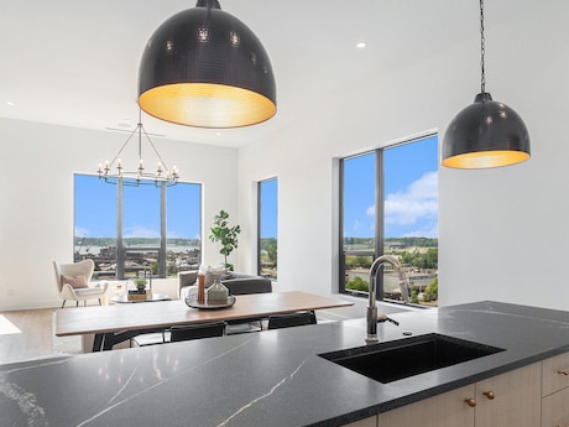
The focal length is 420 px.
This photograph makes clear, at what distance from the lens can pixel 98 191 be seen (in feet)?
25.9

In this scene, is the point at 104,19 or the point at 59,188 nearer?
the point at 104,19

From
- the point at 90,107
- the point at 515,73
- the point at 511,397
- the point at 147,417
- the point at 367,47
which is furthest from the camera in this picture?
the point at 90,107

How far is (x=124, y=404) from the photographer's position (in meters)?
1.06

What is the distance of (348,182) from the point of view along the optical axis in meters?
5.88

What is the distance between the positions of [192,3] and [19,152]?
5169mm

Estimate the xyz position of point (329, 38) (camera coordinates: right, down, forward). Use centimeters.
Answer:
(44, -169, 410)

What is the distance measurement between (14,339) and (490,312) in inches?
208

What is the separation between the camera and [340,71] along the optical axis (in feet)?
16.0

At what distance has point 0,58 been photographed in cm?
471

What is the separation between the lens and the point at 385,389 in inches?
44.2

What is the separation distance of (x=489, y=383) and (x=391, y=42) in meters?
3.63

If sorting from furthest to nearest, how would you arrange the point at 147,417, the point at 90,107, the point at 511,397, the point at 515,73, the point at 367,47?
the point at 90,107
the point at 367,47
the point at 515,73
the point at 511,397
the point at 147,417

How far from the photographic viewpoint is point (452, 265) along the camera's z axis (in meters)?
4.11

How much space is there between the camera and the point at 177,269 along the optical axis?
8476 mm

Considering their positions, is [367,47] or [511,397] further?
[367,47]

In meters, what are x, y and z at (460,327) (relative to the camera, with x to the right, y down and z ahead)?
(0.83, 0.54, 1.93)

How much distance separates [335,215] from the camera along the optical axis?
589cm

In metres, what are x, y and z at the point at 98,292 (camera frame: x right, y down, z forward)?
(-2.93, 1.26, 6.76)

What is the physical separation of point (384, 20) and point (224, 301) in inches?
109

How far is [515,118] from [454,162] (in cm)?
51

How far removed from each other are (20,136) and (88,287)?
9.00 feet
